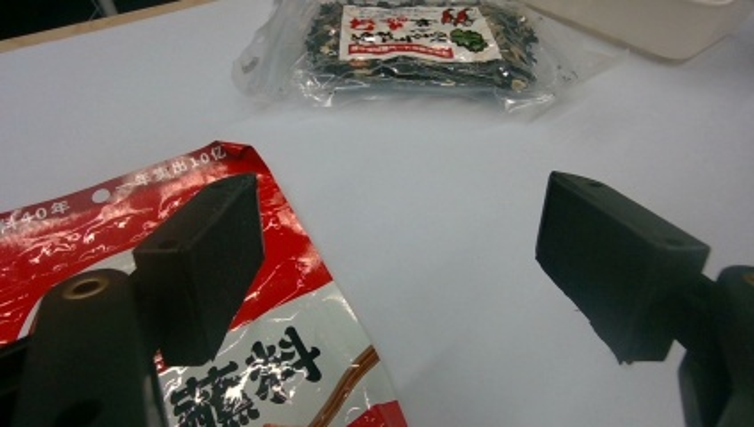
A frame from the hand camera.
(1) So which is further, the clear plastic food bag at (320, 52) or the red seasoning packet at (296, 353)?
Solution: the clear plastic food bag
